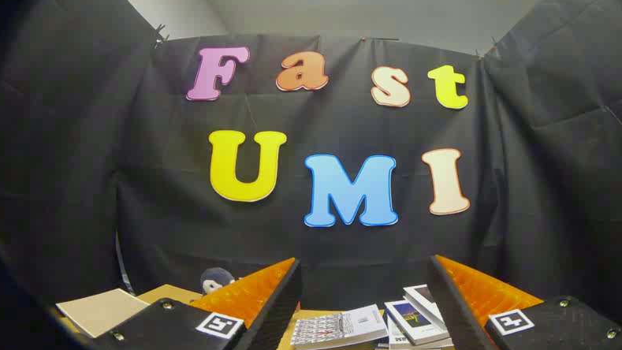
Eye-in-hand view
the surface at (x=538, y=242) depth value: 57.0 cm
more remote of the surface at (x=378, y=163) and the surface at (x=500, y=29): The surface at (x=500, y=29)
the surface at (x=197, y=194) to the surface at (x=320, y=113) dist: 61.6 cm
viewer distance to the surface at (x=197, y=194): 96.1 cm
